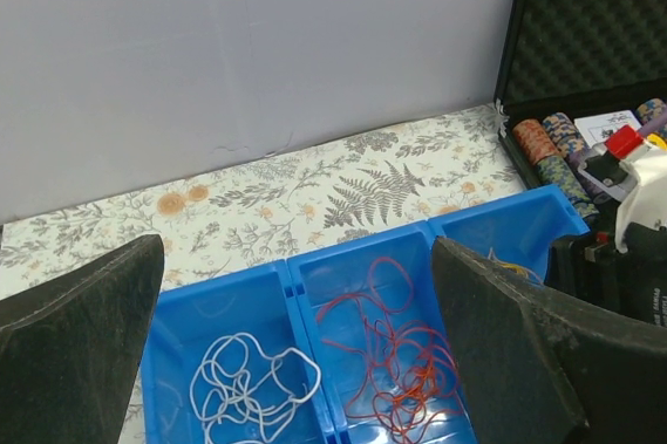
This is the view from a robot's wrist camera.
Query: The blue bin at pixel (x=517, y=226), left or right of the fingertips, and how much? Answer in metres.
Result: Close to 0.246 metres right.
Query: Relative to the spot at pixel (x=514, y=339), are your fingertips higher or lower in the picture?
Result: In the picture, the fingertips appear higher than the spot at pixel (x=514, y=339).
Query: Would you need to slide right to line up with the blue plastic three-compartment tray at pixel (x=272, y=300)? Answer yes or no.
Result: No
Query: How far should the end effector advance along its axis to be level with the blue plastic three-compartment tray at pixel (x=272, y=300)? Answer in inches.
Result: About 5.6 inches.
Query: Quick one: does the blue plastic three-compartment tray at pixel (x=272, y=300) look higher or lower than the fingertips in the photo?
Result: The blue plastic three-compartment tray at pixel (x=272, y=300) is lower in the photo.
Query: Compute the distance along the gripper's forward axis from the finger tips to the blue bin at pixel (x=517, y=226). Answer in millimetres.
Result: 223 millimetres forward.
